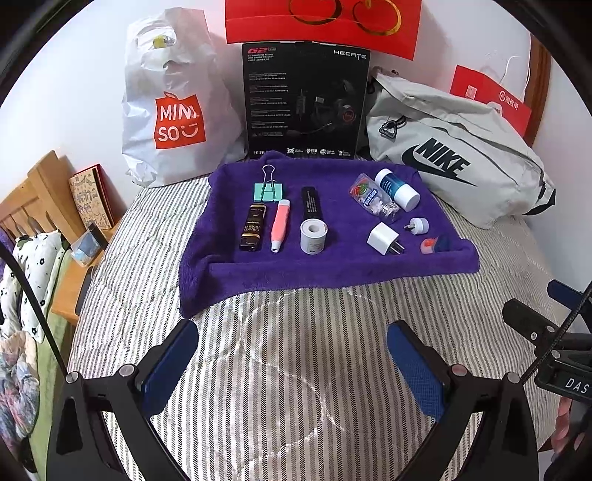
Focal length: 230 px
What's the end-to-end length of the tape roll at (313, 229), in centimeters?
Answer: It's 4.1 cm long.
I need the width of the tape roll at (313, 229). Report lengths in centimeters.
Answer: 2.7 cm
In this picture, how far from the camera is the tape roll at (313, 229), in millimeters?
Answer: Somewhere near 259 mm.
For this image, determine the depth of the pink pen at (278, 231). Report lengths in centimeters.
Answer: Roughly 27.3 cm.
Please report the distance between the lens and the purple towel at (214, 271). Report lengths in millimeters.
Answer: Depth: 215 mm.
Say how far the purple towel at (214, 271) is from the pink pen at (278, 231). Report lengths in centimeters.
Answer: About 9.5 cm.
